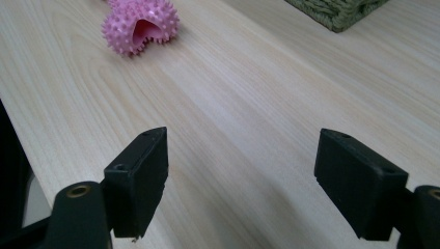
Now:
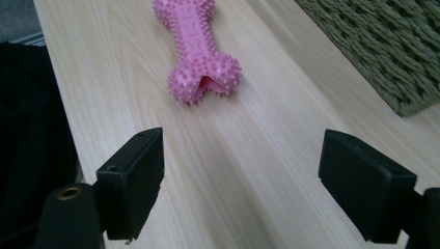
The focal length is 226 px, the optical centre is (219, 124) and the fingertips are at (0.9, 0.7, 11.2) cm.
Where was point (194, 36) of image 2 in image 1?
out of view
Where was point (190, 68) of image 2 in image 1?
[123, 14]
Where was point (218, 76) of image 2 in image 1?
[152, 15]
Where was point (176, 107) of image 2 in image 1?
[119, 61]
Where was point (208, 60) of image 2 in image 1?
[140, 5]
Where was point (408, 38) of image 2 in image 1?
out of view
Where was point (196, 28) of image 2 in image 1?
out of view
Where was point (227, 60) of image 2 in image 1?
[160, 2]
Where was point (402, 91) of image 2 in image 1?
[329, 5]
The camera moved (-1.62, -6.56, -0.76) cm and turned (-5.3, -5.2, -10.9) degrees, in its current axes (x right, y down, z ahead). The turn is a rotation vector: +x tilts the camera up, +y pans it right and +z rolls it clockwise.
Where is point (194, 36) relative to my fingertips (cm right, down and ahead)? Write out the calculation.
Match in image 1: out of view, so can't triangulate
Depth by eye ≈ 18.4 cm
Right of the camera = (x − centre x) × depth / focal length = (194 − 219) × 18.4 / 226 = -2.0 cm
Down from the camera = (y − centre y) × depth / focal length = (36 − 124) × 18.4 / 226 = -7.2 cm
From the fingertips = (right, down, depth) − fingertips = (-2.0, -7.2, 18.4) − (0.9, 0.7, 11.2) = (-2.9, -7.9, 7.2) cm
Would the fingertips close on that exact spot? no
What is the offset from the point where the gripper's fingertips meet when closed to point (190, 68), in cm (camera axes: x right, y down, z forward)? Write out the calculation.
Match in image 1: (123, 14)
Lens distortion: small
With the camera's turn undone = (123, 14) rotated by (5.3, 5.2, 10.9) degrees = (167, -24)
Parallax in y = -24 − 68 = -92 px
Pixels from centre = -24 − 124 = -148 px
Depth = (focal length × move down − pixels from centre × move ahead) / parallax = (226 × (-6.56) − (-148) × (-0.76)) / (-92) = (-1482.56 − 112.48) / (-92) = -1595.04 / (-92) = 17.3 cm
Right of the camera = (x − centre x) × depth / focal length = (190 − 219) × 17.3 / 226 = -2.2 cm
Down from the camera = (y − centre y) × depth / focal length = (68 − 124) × 17.3 / 226 = -4.3 cm
From the fingertips = (right, down, depth) − fingertips = (-2.2, -4.3, 17.3) − (0.9, 0.7, 11.2) = (-3.1, -5.0, 6.1) cm
Would the fingertips close on that exact spot? no
